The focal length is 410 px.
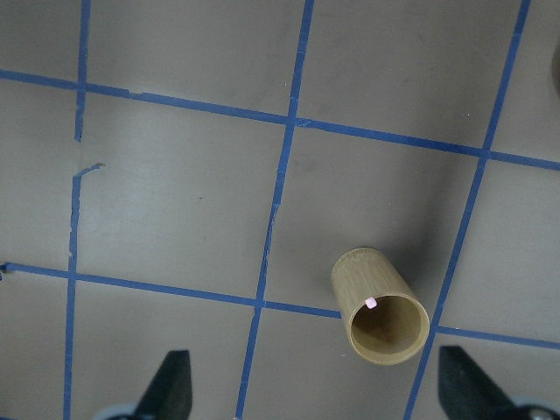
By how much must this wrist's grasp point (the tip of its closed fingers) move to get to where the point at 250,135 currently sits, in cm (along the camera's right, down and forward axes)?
(-4.9, -14.6, 32.2)

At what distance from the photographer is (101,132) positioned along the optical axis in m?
0.481

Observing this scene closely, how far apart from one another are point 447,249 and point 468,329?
120mm

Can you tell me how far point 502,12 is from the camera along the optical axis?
0.449 m

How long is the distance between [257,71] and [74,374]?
0.476 m

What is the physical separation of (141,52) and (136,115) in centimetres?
7.0

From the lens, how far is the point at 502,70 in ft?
1.522

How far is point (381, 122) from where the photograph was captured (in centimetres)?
47.8

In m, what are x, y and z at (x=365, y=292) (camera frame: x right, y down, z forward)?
(0.084, 0.083, 0.408)

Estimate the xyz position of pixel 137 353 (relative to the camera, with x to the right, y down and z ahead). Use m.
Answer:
(-0.196, 0.196, 0.554)

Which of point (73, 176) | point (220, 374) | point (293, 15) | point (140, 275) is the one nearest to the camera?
point (293, 15)

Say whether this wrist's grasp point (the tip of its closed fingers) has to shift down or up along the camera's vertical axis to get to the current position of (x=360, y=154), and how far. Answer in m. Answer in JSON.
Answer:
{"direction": "up", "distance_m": 0.124}

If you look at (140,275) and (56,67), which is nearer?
(56,67)

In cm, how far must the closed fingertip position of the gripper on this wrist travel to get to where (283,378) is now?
44.0

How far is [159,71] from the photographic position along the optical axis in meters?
0.464

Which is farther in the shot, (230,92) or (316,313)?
(316,313)

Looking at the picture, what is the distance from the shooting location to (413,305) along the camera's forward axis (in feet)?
1.366

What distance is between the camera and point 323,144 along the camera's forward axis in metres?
0.485

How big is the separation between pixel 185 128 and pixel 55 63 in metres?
0.161

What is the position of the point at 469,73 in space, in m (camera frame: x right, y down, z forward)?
(0.214, -0.157, 0.465)

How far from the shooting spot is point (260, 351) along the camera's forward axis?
1.813 feet

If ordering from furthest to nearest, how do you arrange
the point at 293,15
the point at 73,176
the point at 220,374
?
the point at 220,374 → the point at 73,176 → the point at 293,15

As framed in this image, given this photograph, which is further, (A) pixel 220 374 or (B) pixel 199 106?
(A) pixel 220 374

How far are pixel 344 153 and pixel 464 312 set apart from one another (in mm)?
268

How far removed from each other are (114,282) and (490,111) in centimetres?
50.9

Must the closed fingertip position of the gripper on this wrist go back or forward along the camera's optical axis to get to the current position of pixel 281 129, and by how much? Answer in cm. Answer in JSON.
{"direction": "forward", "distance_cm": 32.0}

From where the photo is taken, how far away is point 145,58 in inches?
18.13
